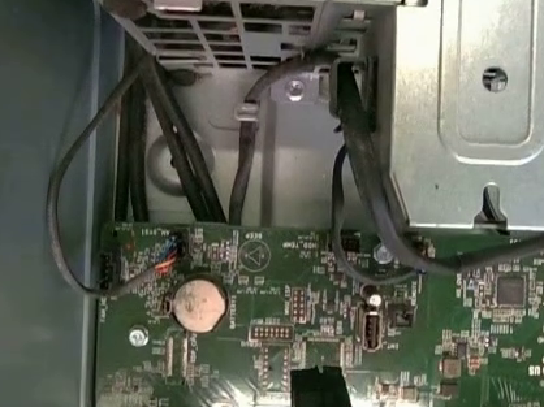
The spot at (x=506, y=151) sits twelve centimetres from the camera.
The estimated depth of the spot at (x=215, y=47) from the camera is seventeen centimetres.
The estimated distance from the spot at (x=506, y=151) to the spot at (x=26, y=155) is thirteen centimetres.
